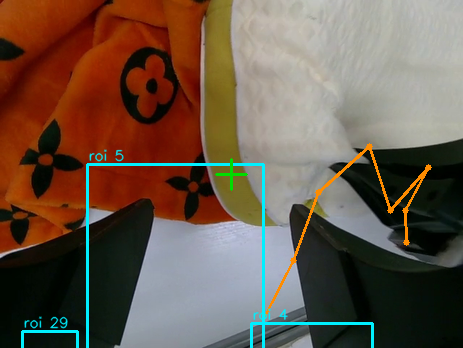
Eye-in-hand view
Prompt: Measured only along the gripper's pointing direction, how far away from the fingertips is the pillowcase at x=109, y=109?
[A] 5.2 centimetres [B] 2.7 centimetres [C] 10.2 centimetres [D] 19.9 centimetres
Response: [C]

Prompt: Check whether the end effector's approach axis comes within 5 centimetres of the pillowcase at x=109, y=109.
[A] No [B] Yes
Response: [A]

